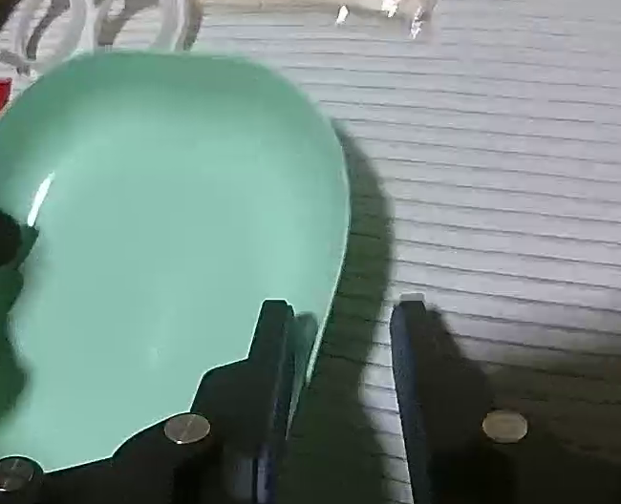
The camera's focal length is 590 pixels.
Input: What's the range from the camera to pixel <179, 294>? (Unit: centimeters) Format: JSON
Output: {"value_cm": 15.1}
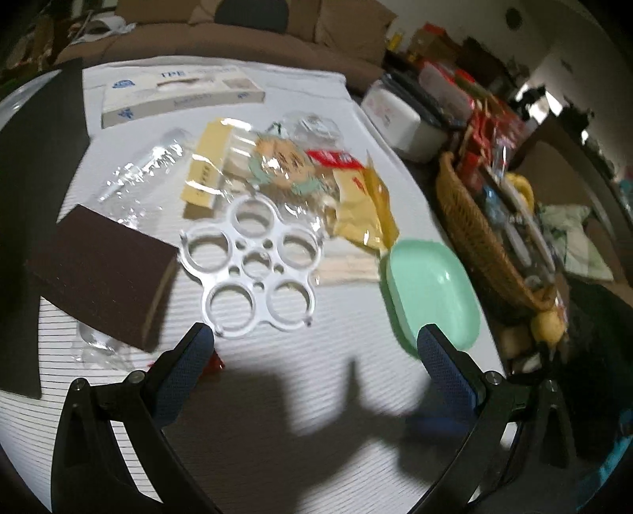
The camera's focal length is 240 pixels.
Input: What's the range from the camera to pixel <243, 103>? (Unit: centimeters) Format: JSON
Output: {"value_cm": 32.3}
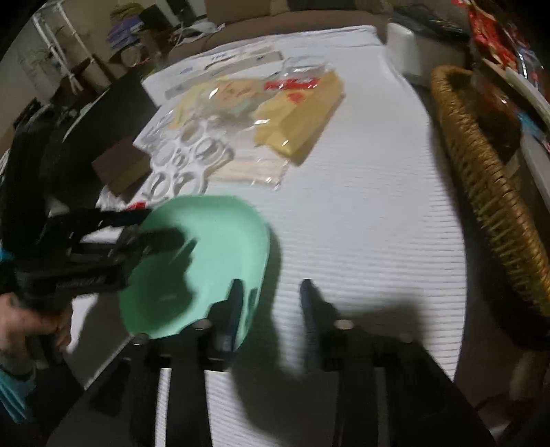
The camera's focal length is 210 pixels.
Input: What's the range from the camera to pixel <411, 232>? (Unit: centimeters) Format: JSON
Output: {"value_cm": 13.4}
